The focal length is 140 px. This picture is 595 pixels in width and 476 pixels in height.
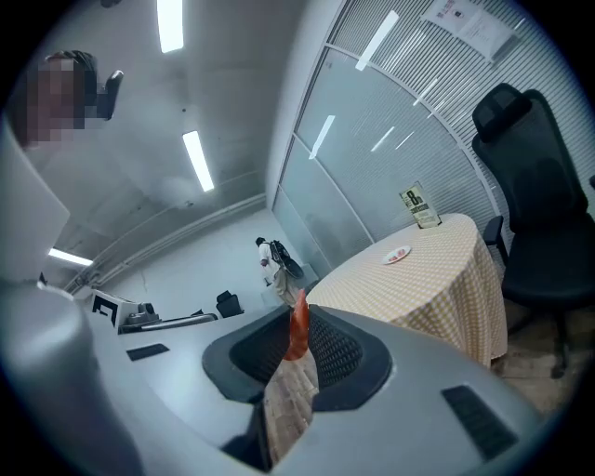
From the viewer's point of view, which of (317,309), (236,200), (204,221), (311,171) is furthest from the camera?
(236,200)

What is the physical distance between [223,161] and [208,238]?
6.122ft

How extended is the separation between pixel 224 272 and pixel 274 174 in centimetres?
245.8

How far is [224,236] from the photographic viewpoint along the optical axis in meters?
3.26

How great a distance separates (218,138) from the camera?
205.0cm

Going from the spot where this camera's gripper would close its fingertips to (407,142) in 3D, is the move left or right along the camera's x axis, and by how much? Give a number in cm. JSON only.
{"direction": "right", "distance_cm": 76.9}

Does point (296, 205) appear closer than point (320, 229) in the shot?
No

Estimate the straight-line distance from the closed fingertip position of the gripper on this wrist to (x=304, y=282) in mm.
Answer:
2985

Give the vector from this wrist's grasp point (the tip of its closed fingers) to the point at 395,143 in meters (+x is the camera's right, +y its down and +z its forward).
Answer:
(0.718, -0.737, 0.699)

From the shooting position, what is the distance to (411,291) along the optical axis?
0.32 metres

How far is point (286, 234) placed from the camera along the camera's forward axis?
343.7 cm

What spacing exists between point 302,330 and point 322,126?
1.69 metres

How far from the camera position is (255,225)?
137.86 inches

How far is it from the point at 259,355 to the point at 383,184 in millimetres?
1334

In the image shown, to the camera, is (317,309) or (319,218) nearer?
(317,309)

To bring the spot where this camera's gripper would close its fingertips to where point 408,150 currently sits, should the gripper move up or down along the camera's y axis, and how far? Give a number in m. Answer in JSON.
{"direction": "up", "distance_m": 0.665}

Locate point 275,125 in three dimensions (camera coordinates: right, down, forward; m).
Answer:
(-0.354, -1.684, 1.788)

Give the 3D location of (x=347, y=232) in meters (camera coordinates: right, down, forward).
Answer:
(0.600, -0.043, 1.700)

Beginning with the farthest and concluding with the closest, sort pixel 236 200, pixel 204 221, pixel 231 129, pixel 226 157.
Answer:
1. pixel 236 200
2. pixel 204 221
3. pixel 226 157
4. pixel 231 129

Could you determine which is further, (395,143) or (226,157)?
(226,157)

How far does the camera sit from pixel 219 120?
5.768 ft

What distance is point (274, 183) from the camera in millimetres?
2690

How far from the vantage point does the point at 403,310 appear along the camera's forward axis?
27.8cm

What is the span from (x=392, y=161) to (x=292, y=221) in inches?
85.37

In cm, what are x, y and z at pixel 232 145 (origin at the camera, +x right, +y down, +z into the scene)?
(-131.0, -180.0, 235.3)

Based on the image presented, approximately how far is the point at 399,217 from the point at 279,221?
2786mm

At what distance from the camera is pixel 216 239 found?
10.484 feet
